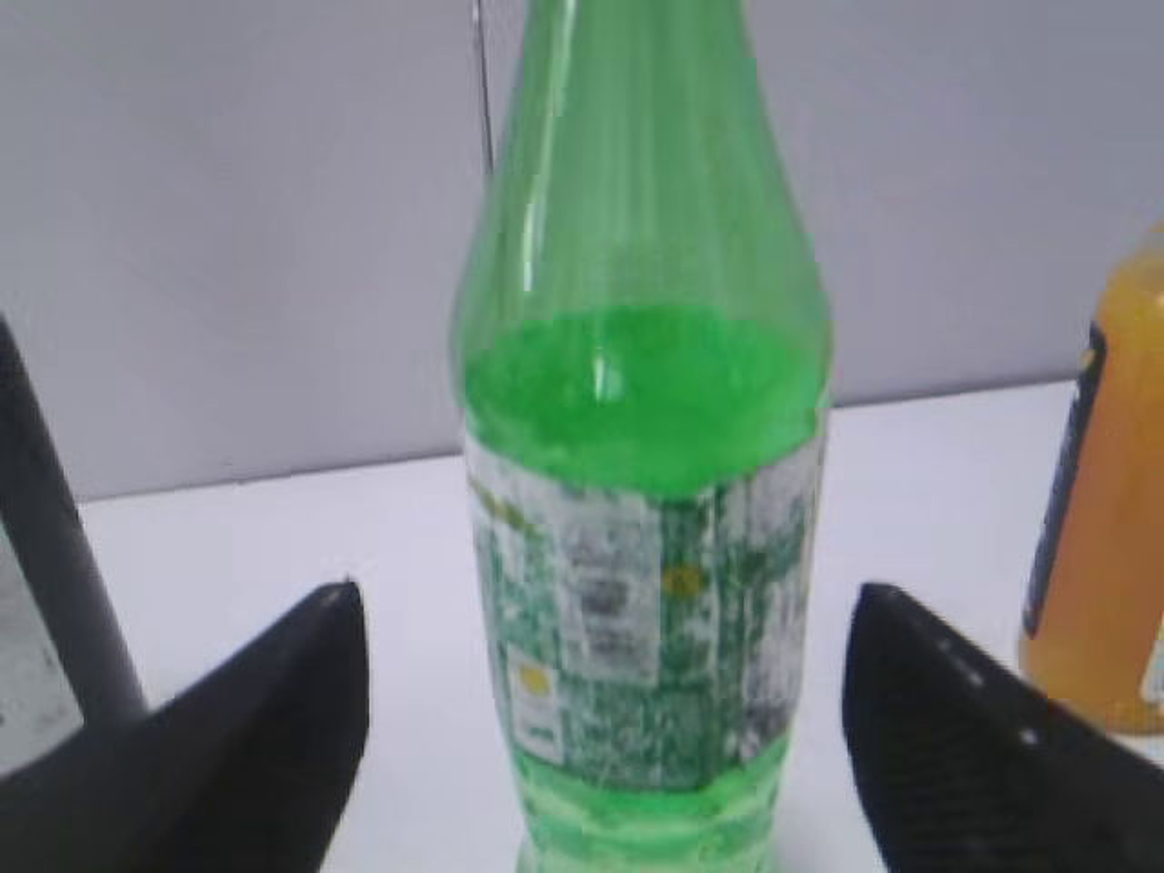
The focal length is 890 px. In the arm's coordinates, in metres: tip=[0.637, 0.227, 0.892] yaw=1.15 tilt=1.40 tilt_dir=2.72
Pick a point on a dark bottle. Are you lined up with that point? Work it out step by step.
Dark bottle: at (46, 528)
Going straight down, the gripper lands at: (605, 652)
Error right in the image ≈ -0.131 m
Error up in the image ≈ 0.083 m
Image right, in the arm's axes = (cos(yaw), sin(yaw)) = (cos(1.15), sin(1.15)) = (0.408, 0.913)
Image up, in the arm's axes = (-sin(yaw), cos(yaw)) = (-0.913, 0.408)
Move = error right · image right + error up · image up = -0.131 · (0.408, 0.913) + 0.083 · (-0.913, 0.408) = (-0.129, -0.086) m
Goal = tip + move = (0.637, 0.227) + (-0.129, -0.086) = (0.508, 0.141) m
Length of the move = √((-0.129)² + (-0.086)²) = 0.155 m
Lined up (within 0.02 m)? 0.155 ≥ 0.02, so no
